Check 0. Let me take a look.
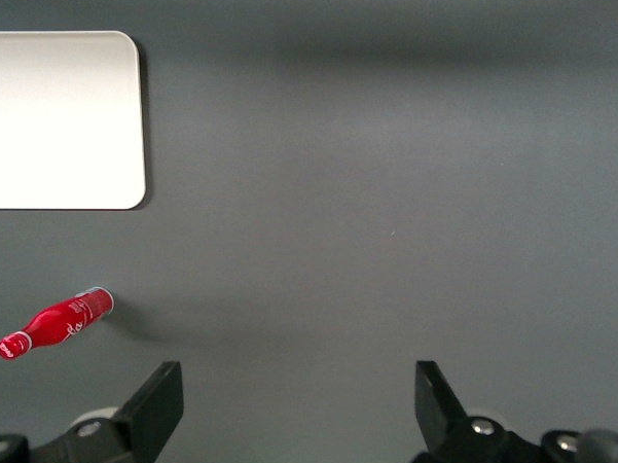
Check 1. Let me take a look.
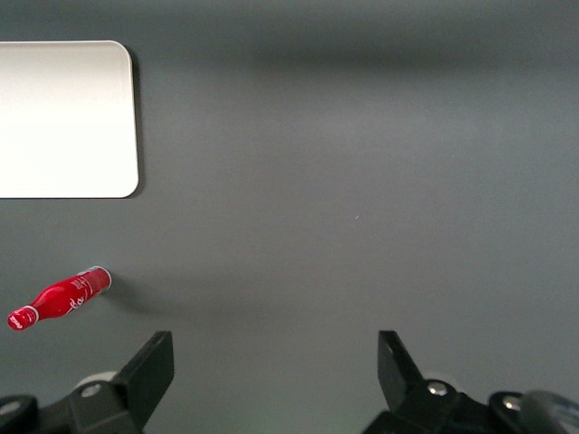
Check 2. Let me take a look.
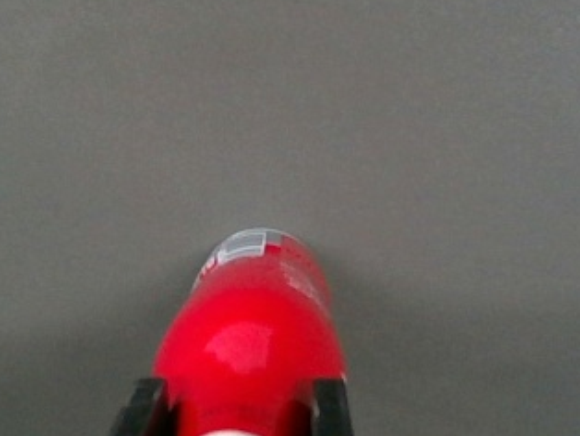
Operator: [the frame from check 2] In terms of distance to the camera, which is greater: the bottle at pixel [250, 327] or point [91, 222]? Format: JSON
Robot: {"result": "point [91, 222]"}
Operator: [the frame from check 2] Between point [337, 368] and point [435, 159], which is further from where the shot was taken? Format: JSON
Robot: {"result": "point [435, 159]"}
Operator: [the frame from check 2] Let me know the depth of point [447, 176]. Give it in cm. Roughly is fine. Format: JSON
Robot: {"result_cm": 29}
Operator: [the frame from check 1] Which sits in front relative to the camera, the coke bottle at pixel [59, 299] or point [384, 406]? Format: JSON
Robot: {"result": "coke bottle at pixel [59, 299]"}
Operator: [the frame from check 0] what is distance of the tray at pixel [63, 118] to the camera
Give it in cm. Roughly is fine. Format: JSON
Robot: {"result_cm": 62}
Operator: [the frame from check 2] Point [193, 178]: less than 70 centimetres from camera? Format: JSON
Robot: {"result": true}
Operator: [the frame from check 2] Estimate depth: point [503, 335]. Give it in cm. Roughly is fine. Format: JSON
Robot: {"result_cm": 30}
